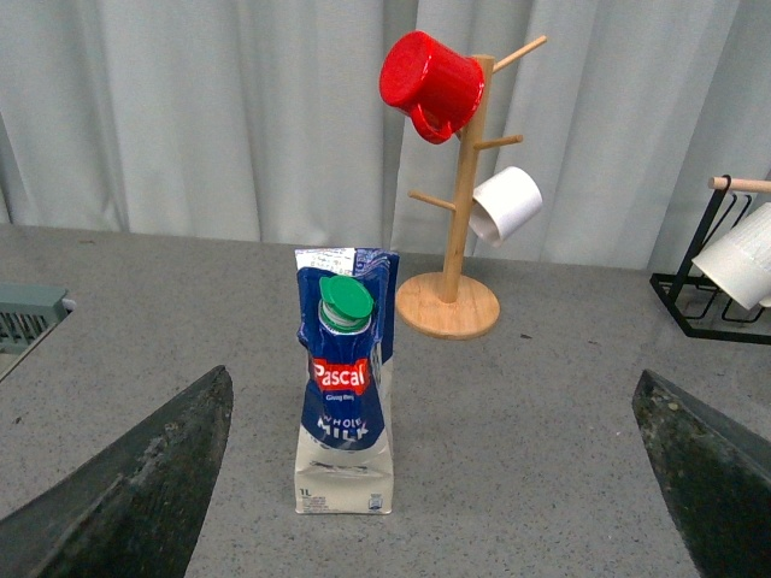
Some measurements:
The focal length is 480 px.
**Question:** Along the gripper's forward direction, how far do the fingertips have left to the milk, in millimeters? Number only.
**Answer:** 132

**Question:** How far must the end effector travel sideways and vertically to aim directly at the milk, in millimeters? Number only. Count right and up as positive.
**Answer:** (-31, -113)

